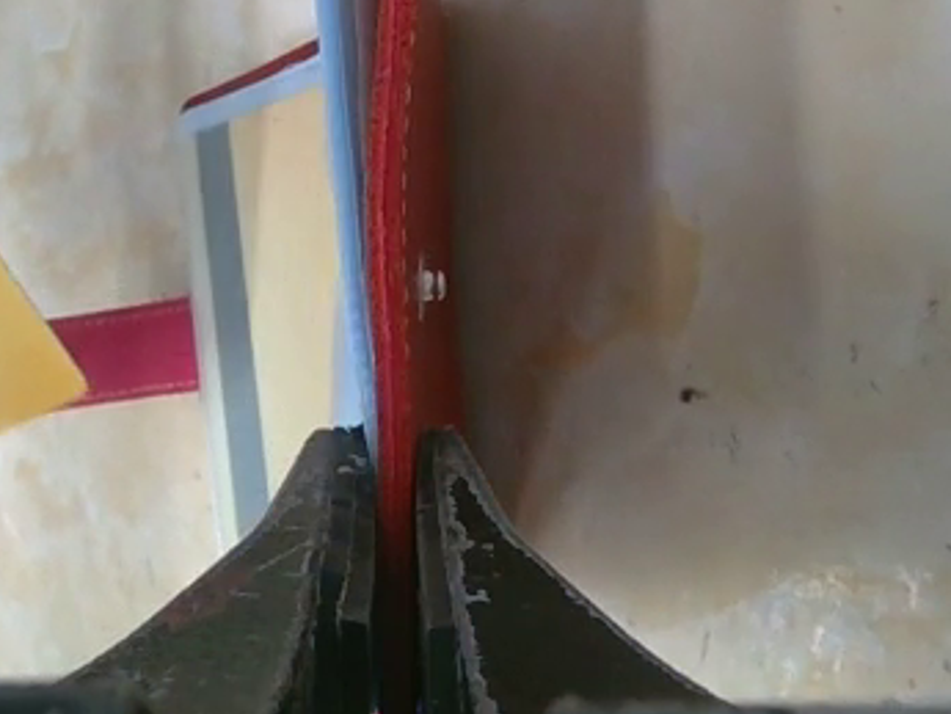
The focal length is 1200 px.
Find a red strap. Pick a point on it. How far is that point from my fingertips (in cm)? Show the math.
Where the fingertips would meet: pixel (395, 454), depth ≈ 14.9 cm
Red strap: pixel (130, 348), depth ≈ 26.8 cm
Forward = object depth - fingertip depth = 26.8 - 14.9 = 11.9 cm
Right of the fingertips ≈ -6.3 cm
Down from the fingertips ≈ -0.7 cm
Distance = √(forward² + right² + down²) = √(11.9² + (-6.3)² + (-0.7)²) = 13.5 cm
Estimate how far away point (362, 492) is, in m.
0.118
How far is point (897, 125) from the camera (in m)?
0.137
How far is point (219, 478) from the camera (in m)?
0.249
